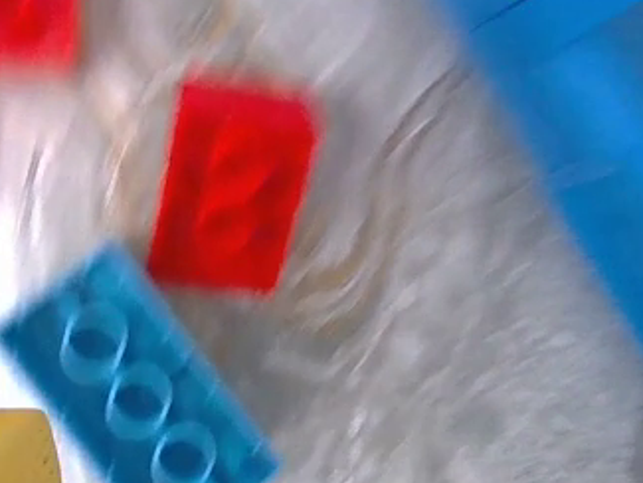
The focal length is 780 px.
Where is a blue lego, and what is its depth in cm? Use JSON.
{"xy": [101, 347], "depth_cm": 16.6}
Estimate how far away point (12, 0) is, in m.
0.170
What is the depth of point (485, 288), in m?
0.213
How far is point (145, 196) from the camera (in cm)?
19.2
